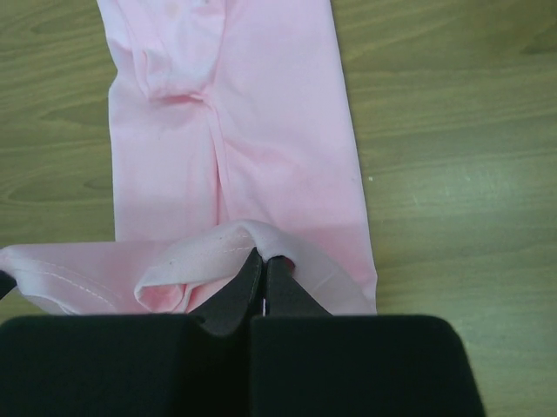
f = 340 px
The range from the camera to the spot at (204, 349) is 4.4 cm.
The range from the camera to the spot at (454, 28) is 25.3 cm.
The range from the camera to the spot at (37, 393) is 3.0 cm.
The range from the camera to the spot at (470, 73) is 25.0 cm.
The range from the camera to the spot at (379, 71) is 26.5 cm.
The range from the camera to the spot at (69, 149) is 33.4 cm.
